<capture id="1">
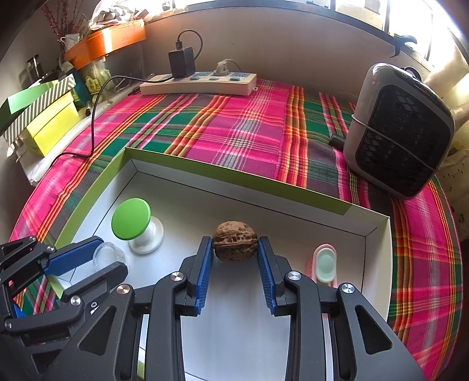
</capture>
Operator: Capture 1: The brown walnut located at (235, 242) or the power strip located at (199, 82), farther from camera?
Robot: The power strip.
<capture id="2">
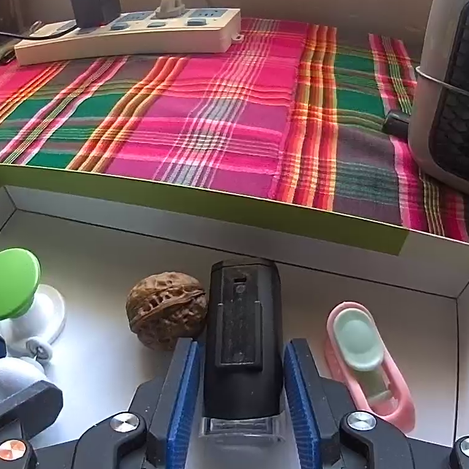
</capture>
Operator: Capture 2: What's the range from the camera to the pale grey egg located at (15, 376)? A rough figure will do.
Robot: 11 cm.
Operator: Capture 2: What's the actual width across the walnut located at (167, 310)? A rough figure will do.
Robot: 3 cm.
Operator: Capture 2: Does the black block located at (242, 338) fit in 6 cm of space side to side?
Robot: Yes.
